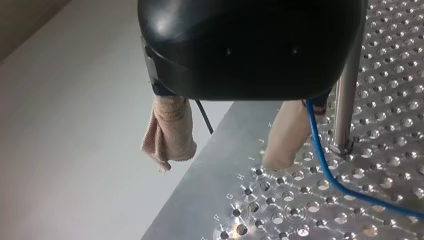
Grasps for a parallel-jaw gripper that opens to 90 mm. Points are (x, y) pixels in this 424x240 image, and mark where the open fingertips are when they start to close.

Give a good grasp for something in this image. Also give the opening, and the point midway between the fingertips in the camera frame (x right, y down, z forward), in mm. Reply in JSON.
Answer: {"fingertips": [[302, 181], [371, 184]], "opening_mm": 43, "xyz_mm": [81, 36, 205]}

